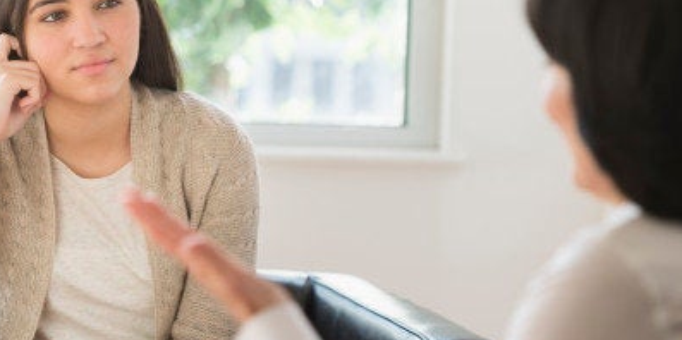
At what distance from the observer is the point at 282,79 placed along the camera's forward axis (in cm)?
369

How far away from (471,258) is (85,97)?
1490 mm

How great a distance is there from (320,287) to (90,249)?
0.43 m

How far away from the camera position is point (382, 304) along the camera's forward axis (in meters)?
2.40

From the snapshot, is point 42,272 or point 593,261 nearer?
point 593,261

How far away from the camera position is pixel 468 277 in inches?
143

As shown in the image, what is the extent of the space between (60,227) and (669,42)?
4.83ft

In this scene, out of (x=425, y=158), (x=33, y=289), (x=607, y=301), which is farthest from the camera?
(x=425, y=158)

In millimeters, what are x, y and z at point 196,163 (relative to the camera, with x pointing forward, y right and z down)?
(2420, -227, -9)

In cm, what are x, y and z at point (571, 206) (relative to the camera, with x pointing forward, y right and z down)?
(366, 55, 9)

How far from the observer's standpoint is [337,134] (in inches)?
145

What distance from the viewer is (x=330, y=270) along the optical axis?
3576 mm

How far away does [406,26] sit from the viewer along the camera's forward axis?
145 inches

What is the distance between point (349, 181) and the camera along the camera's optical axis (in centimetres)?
356

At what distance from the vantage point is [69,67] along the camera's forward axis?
237 cm

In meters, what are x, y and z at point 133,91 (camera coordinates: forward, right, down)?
(2.50, -0.34, -0.13)

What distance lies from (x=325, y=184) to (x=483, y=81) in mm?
440

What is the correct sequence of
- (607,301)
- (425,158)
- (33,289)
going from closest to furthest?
(607,301), (33,289), (425,158)

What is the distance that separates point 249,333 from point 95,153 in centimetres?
129

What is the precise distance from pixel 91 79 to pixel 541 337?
1382 millimetres

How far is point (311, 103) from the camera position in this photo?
3.71m

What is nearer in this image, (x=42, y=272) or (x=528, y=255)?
(x=42, y=272)

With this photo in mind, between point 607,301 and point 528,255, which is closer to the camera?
point 607,301
